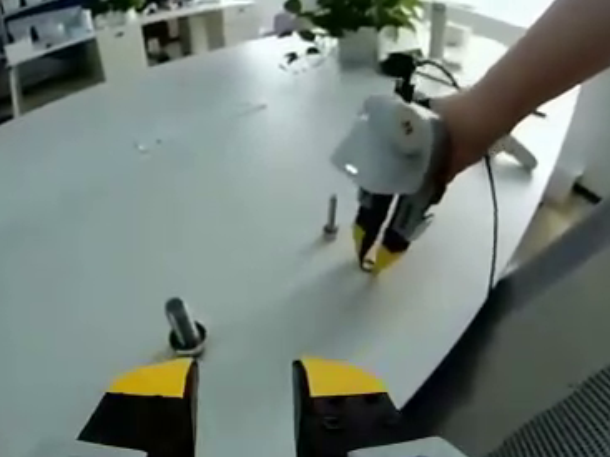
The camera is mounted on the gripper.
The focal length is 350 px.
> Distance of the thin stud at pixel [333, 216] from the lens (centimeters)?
41.2 centimeters.
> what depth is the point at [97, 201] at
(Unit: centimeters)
Close to 46.8 centimeters.
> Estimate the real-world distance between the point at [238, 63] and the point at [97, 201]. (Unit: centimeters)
Roughly 73.8 centimeters in a straight line.
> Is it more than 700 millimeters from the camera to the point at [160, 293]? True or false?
False
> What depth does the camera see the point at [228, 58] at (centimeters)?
Approximately 106.9 centimeters.
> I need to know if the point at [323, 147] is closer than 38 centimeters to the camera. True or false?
False
